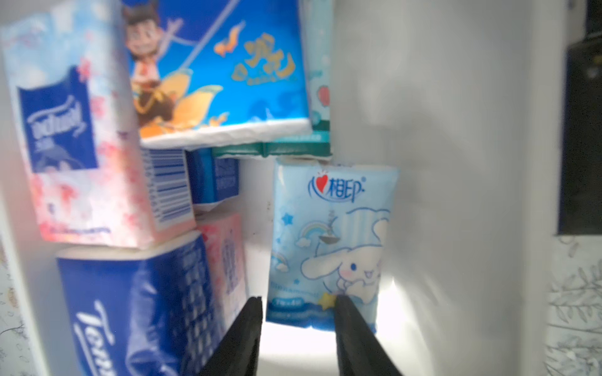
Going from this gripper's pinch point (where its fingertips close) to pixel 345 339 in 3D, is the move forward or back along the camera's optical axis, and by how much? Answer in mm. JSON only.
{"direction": "back", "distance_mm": 23}

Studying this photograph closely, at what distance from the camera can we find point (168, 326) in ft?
0.241

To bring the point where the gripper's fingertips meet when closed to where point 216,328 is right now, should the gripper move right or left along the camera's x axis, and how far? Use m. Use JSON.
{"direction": "left", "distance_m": 0.038}

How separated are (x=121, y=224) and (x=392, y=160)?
116 millimetres

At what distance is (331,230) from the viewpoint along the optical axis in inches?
3.34

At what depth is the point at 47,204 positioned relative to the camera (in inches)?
2.89

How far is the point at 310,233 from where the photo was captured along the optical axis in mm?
85

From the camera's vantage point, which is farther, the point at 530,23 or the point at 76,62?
the point at 530,23

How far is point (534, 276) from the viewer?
0.104 meters

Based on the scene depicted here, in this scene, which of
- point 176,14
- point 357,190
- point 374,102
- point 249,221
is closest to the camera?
point 176,14

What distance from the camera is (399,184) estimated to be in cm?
11.0

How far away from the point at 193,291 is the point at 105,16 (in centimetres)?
8.9

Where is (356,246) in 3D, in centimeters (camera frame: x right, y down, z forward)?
(2.4, 2.2, 8.6)

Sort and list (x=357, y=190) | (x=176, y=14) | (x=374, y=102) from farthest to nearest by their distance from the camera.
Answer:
1. (x=374, y=102)
2. (x=357, y=190)
3. (x=176, y=14)

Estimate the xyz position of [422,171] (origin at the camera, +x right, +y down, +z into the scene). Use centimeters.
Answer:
(6.3, -0.8, 10.7)

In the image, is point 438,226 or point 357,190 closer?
point 357,190

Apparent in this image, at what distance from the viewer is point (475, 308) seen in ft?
0.364

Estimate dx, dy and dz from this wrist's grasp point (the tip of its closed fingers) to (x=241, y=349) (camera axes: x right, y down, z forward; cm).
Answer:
(-1.8, -0.4, -2.9)

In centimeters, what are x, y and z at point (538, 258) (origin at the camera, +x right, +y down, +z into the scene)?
(11.7, 3.2, 10.2)

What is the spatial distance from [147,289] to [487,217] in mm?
149

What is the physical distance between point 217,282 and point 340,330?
58mm

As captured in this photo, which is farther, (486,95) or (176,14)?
(486,95)

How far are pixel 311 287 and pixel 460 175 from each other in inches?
3.46

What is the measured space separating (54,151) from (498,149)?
0.581ft

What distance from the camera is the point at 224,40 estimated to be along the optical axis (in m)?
0.054

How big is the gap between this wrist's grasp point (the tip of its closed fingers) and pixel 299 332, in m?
0.047

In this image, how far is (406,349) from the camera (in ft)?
0.396
